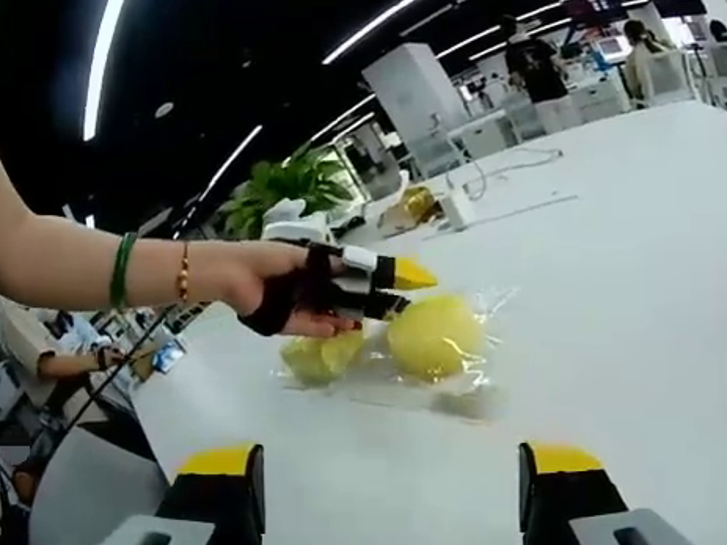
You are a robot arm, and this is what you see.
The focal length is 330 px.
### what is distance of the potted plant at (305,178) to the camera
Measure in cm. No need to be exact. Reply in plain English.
Measured from the camera, the potted plant at (305,178) is 83 cm away.

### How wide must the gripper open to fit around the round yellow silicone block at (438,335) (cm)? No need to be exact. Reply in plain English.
The span of the round yellow silicone block at (438,335) from edge to edge is 8 cm.

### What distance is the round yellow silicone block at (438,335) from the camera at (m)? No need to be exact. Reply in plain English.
The camera is separated from the round yellow silicone block at (438,335) by 0.26 m.

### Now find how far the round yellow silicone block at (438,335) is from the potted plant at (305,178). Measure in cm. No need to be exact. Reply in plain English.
The actual distance between the potted plant at (305,178) and the round yellow silicone block at (438,335) is close to 72 cm.

